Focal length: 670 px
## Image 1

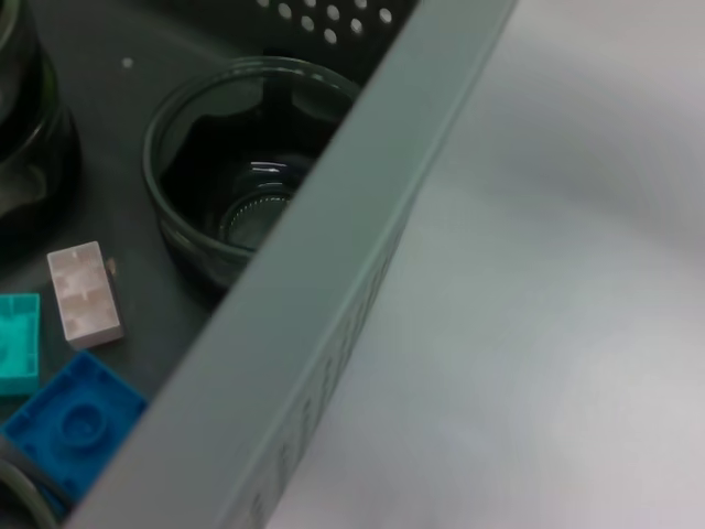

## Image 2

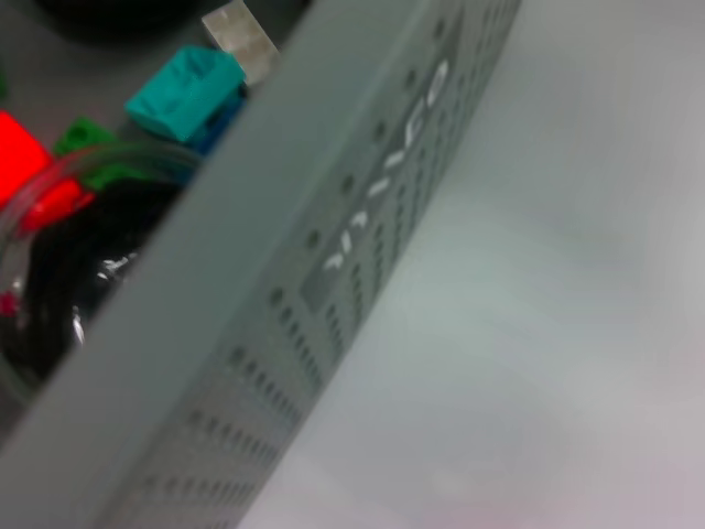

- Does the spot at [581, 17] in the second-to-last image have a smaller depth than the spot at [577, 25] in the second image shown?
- No
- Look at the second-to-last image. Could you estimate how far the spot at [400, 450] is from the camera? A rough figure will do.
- 8 in
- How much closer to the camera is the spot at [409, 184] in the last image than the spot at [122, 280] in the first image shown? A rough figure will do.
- 3 in
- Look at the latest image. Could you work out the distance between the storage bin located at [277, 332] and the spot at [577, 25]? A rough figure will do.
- 8 in
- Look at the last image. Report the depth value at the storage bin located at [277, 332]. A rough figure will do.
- 4 in
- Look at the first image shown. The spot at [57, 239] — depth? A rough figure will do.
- 9 in
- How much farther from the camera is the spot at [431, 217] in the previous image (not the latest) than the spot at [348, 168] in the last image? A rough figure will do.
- 6 in
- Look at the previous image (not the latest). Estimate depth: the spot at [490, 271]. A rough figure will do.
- 10 in
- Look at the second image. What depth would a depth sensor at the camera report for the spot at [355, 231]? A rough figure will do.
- 5 in
